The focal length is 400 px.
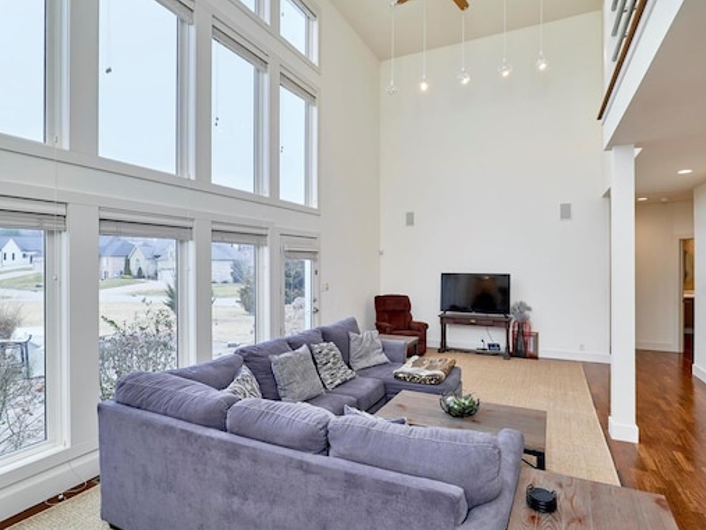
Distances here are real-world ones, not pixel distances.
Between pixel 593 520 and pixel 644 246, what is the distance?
7197mm

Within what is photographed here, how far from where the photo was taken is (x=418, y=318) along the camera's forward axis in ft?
25.3

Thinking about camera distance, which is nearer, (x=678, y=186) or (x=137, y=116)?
(x=137, y=116)

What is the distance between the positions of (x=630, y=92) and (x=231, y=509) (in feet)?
11.6

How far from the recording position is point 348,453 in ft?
5.55

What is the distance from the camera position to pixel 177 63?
3989 millimetres

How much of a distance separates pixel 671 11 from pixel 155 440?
3319 mm

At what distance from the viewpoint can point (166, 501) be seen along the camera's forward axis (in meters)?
2.12

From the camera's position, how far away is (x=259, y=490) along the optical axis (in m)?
1.81

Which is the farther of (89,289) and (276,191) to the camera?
(276,191)

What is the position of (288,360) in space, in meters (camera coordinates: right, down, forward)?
(-0.52, 0.78, 3.36)

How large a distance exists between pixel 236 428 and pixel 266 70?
4433mm

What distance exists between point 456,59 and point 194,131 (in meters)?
5.42

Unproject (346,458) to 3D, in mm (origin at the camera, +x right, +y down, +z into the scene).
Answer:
(-26, 805, 1691)

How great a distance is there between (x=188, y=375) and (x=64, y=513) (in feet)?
3.62

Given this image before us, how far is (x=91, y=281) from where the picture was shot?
3.16 metres

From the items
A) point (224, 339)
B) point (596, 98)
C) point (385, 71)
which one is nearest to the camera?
point (224, 339)

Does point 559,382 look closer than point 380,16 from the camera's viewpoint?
Yes

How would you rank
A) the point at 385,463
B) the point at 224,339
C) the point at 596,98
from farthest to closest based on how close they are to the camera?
1. the point at 596,98
2. the point at 224,339
3. the point at 385,463

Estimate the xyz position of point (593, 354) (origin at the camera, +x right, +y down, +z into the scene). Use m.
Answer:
(3.92, 1.46, 6.34)

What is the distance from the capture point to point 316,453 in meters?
1.77

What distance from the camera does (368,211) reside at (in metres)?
7.60

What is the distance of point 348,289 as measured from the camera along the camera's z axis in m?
6.90
